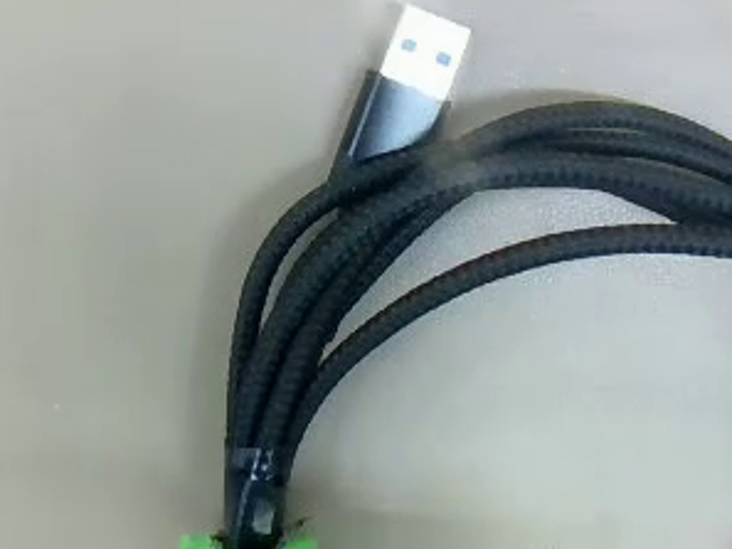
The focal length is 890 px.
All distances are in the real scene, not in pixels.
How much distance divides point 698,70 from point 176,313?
0.10 meters

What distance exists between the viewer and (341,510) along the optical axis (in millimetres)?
167

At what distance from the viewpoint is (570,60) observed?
0.498 ft

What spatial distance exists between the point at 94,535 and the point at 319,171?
0.272 ft

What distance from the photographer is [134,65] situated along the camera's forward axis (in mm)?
145

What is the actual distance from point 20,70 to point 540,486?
0.12 metres

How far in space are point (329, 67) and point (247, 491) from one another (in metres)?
0.07

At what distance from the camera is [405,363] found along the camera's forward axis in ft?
0.53

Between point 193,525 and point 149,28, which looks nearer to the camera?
point 149,28

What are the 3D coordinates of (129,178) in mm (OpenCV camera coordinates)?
(-40, -17, 149)

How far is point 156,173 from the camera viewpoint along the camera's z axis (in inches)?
5.88

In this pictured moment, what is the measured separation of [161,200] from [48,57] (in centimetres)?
3.2

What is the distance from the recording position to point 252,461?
0.15 meters

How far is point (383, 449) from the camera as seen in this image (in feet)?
0.54

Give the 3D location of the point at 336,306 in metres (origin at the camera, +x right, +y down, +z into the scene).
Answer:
(-0.005, 0.005, 0.149)

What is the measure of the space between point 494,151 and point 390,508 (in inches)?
2.77

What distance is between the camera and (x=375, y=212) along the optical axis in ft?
0.47

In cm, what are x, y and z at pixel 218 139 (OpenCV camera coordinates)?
(-2.5, -2.3, 14.9)

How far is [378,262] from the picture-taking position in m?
0.15

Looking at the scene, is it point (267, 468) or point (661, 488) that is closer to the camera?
point (267, 468)
